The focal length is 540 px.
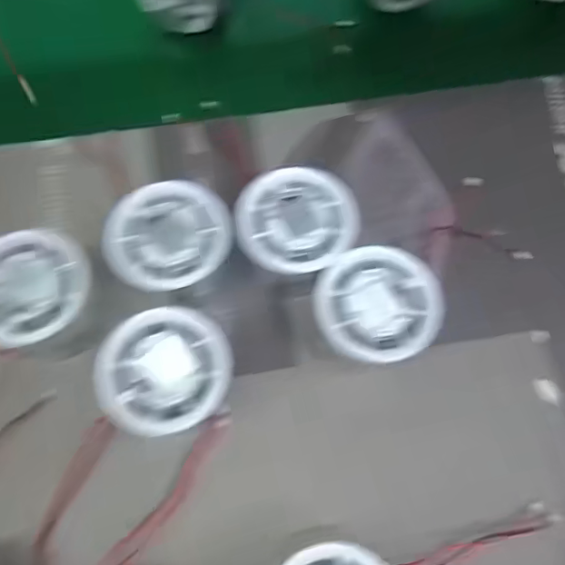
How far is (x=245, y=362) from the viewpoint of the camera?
0.306 m

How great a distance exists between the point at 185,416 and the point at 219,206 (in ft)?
0.347

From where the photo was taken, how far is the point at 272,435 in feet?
0.973

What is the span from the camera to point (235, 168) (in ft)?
1.116

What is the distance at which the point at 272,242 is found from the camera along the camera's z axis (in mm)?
276

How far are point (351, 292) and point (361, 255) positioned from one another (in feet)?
0.066

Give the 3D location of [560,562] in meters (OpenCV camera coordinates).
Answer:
(0.160, 0.161, 0.329)

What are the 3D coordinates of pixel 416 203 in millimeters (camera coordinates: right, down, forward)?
(84, -50, 345)

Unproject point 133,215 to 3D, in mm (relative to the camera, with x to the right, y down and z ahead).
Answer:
(-77, -34, 275)

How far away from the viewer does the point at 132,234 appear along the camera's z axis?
27.2cm

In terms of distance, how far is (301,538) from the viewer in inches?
11.27

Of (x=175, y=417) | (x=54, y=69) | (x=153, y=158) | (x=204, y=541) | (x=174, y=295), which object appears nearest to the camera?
(x=175, y=417)

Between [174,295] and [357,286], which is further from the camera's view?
[174,295]

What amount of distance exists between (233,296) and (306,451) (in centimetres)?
9.3

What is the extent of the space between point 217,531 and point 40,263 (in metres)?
0.163

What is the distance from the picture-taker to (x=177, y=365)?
0.251 m

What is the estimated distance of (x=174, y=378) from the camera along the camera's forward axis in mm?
250

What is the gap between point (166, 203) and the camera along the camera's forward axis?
278 mm

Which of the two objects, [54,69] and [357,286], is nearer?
[357,286]

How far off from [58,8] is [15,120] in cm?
8.5

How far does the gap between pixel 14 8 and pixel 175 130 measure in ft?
0.470

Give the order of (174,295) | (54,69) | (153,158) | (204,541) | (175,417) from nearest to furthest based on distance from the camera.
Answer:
(175,417) < (204,541) < (174,295) < (153,158) < (54,69)
